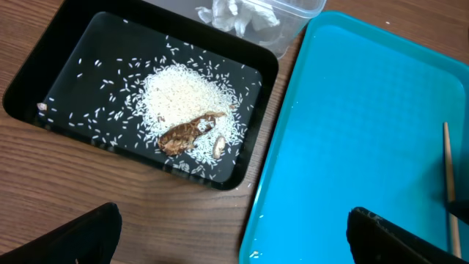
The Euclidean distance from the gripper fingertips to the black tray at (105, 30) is 32.8 centimetres.
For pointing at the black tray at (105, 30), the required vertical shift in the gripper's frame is up.
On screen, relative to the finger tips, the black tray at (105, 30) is higher.
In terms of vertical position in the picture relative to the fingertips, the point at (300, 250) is further down.
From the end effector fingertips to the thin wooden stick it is 41.0 centimetres.
